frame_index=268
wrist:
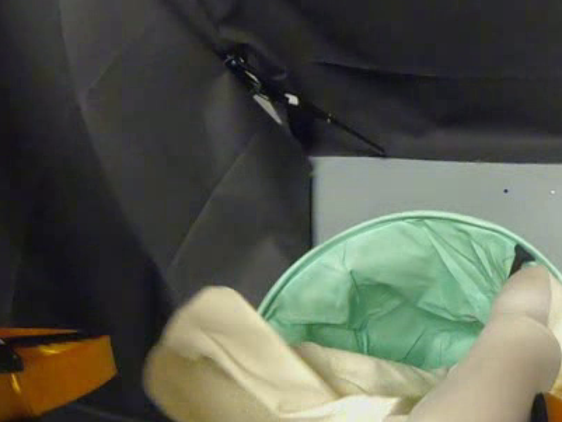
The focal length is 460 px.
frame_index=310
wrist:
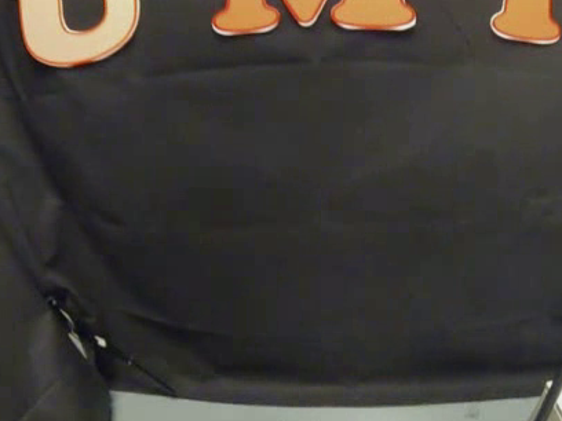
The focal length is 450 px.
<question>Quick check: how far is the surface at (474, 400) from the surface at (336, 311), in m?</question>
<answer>roughly 0.552m</answer>
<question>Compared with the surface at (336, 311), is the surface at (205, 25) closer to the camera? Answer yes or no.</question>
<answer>yes</answer>
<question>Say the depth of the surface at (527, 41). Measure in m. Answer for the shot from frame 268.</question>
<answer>roughly 0.640m</answer>
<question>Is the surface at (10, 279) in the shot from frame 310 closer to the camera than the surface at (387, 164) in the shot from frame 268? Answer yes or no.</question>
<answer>yes</answer>
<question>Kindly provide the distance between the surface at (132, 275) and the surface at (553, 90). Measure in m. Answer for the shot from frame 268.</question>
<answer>roughly 0.940m</answer>
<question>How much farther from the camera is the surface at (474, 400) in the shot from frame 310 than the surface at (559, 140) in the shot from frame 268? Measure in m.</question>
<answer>0.269m</answer>
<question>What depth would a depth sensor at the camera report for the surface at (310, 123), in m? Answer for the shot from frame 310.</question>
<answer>roughly 0.823m</answer>
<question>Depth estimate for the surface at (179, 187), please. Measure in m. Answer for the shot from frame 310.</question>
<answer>roughly 0.895m</answer>
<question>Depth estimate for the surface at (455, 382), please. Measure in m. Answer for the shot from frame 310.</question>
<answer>roughly 1.046m</answer>
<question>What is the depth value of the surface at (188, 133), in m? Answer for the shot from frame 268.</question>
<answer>roughly 0.928m</answer>
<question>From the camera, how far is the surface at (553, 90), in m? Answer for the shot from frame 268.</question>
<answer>roughly 0.699m</answer>
